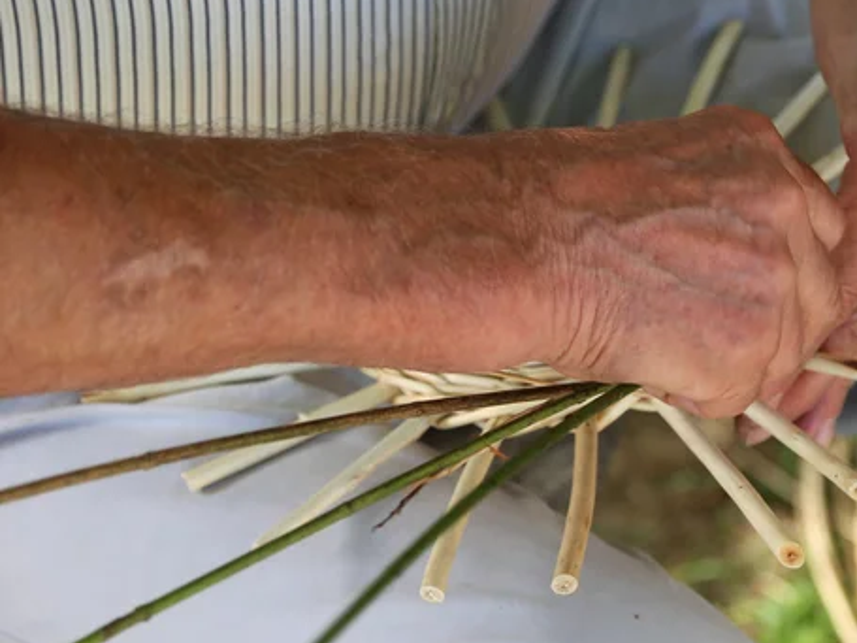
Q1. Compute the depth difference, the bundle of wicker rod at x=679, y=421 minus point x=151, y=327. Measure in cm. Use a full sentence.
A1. The depth gap between point x=151, y=327 and the farther bundle of wicker rod at x=679, y=421 is 12.5 cm.

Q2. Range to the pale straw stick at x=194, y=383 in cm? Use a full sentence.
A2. Measured from the camera, the pale straw stick at x=194, y=383 is 55.5 cm away.

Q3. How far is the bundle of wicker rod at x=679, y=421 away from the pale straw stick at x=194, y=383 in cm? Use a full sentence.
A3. Measured in 3D, the distance from the bundle of wicker rod at x=679, y=421 to the pale straw stick at x=194, y=383 is 15.4 cm.

